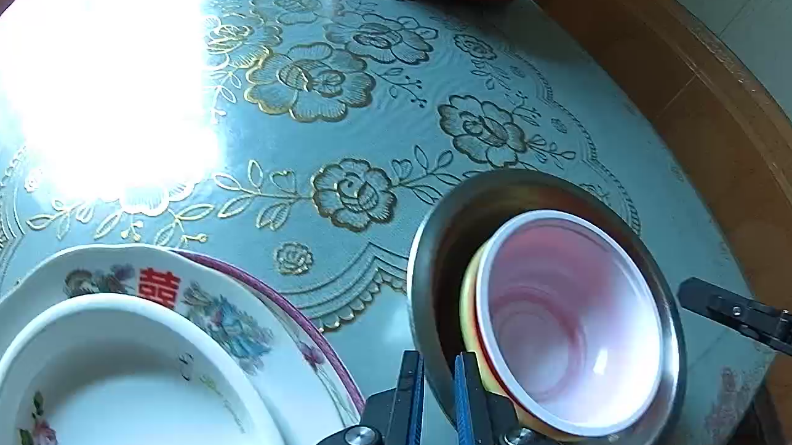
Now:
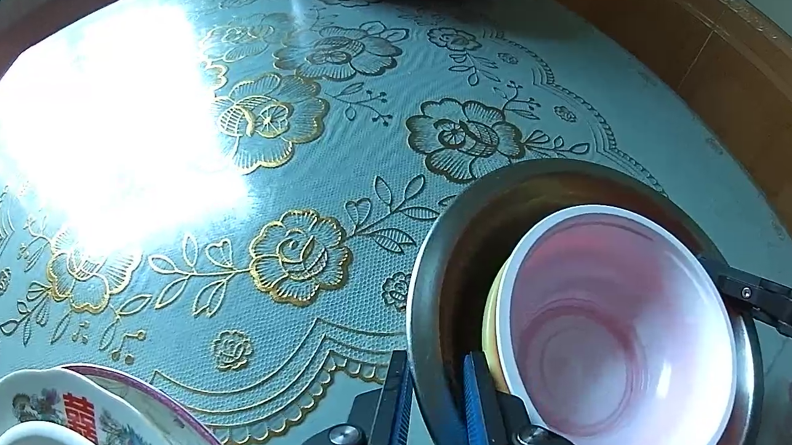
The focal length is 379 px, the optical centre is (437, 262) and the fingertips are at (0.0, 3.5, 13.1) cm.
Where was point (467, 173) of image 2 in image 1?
[483, 156]
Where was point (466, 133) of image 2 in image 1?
[483, 126]
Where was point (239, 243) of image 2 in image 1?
[301, 175]
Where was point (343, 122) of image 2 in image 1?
[387, 97]
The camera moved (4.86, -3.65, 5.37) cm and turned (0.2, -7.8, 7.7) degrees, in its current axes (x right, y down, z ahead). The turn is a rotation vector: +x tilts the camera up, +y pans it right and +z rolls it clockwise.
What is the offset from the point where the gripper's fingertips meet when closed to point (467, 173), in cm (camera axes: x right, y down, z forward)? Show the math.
Same point in image 1: (483, 156)
Lens distortion: small
With the camera's turn undone = (483, 156) rotated by (-0.2, 7.8, -7.7) degrees = (521, 146)
Disparity in x = 521 - 467 = 54 px
Pixels from centre = 521 - 437 = 84 px
Depth = (focal length * move right - pixels from centre * move ahead) / disparity = (379 * 4.86 - 84 * 5.37) / 54 = (1841.94 - 451.08) / 54 = 1390.86 / 54 = 25.8 cm
Right of the camera: about 2.1 cm
Down from the camera: about -6.2 cm
Offset = (right, down, depth) - fingertips = (2.1, -6.2, 25.8) - (0.0, 3.5, 13.1) = (2.1, -9.7, 12.7) cm
Is that point where the fingertips would close? no
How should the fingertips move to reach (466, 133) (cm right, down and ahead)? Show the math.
Same point in image 1: (483, 126)
Lens distortion: small
With the camera's turn undone = (483, 126) rotated by (-0.2, 7.8, -7.7) degrees = (517, 116)
Disparity in x = 517 - 466 = 51 px
Pixels from centre = 517 - 437 = 80 px
Depth = (focal length * move right - pixels from centre * move ahead) / disparity = (379 * 4.86 - 80 * 5.37) / 51 = (1841.94 - 429.6) / 51 = 1412.34 / 51 = 27.7 cm
Right of the camera: about 2.3 cm
Down from the camera: about -9.9 cm
Offset = (right, down, depth) - fingertips = (2.3, -9.9, 27.7) - (0.0, 3.5, 13.1) = (2.3, -13.4, 14.6) cm
Is that point where the fingertips would close? no
